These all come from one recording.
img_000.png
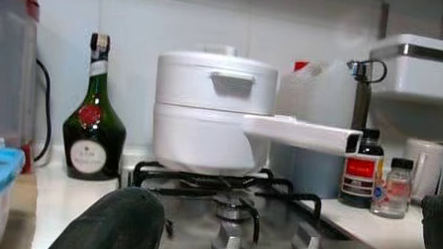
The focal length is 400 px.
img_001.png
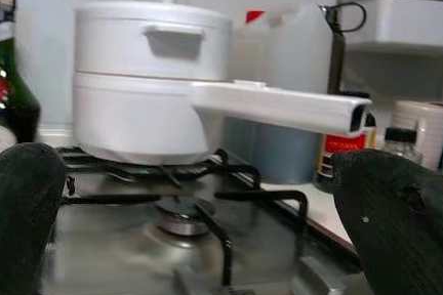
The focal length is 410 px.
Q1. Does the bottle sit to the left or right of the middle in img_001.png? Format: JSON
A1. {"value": "left"}

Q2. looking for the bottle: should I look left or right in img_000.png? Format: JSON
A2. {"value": "right"}

